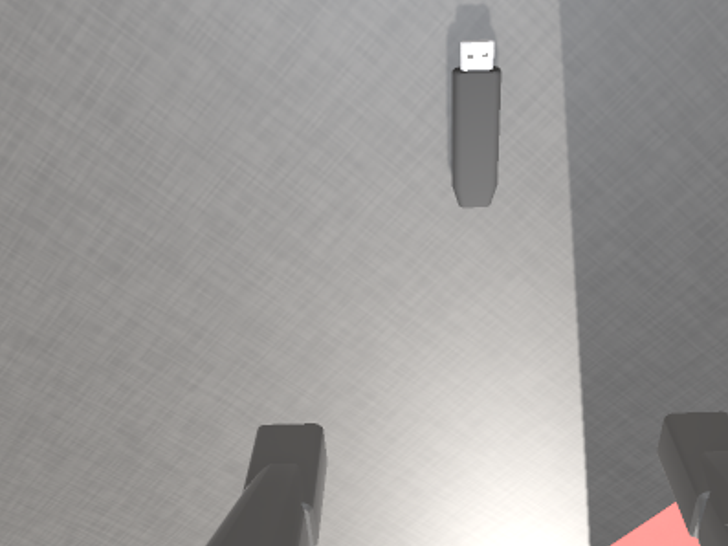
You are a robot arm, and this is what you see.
### Is the plug at [475, 125] farther from the camera than point [466, 350], or is it the other way around?
point [466, 350]

### At what distance from the camera does point [208, 105] appear in cm?
19

### Looking at this photo, what's the depth of point [15, 413] in cm?
25

### Compute the depth of point [121, 433] in camera coordinates. Measure in cm.
25

### How far apart, point to point, are point [15, 413] and the plug at [475, 125] in cm?
18

